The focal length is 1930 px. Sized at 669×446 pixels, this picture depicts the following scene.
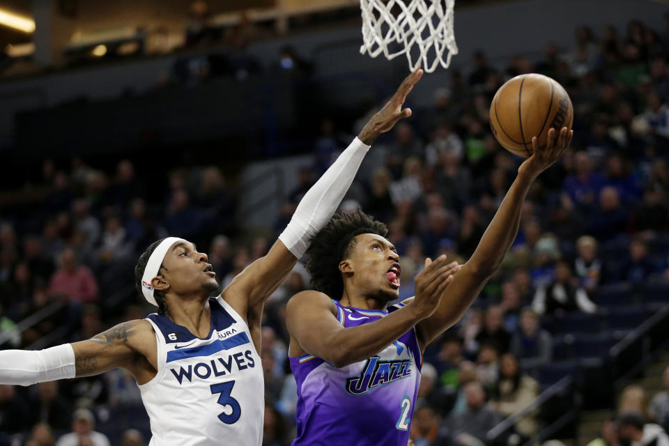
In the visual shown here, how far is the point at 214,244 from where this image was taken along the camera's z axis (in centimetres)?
2556

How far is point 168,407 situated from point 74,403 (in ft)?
49.3

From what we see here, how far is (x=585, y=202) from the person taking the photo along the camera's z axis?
21.6 meters

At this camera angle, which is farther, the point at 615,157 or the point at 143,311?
the point at 143,311

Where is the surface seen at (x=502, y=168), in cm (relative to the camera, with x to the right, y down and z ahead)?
(199, -64, 2279)

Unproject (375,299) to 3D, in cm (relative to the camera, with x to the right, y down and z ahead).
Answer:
(18, 32, 820)

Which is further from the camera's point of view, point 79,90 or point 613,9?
point 79,90

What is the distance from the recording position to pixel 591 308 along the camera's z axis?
18892mm

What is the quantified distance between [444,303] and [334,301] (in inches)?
19.5

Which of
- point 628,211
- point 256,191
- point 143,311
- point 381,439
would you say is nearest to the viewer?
point 381,439

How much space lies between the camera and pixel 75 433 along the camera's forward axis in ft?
63.1

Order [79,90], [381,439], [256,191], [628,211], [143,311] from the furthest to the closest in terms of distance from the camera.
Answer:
[79,90]
[256,191]
[143,311]
[628,211]
[381,439]

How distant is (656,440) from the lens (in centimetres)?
1442

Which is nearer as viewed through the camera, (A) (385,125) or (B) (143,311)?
(A) (385,125)

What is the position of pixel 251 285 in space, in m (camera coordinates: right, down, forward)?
(-0.37, 0.28, 8.65)

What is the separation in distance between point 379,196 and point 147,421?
568 cm

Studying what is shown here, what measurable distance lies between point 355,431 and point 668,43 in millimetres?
20304

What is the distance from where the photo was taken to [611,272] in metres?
19.6

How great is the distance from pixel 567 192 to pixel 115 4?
693 inches

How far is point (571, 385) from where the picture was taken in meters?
17.3

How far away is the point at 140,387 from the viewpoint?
833 cm

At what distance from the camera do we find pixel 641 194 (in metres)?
21.6

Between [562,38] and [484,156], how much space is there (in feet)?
21.5
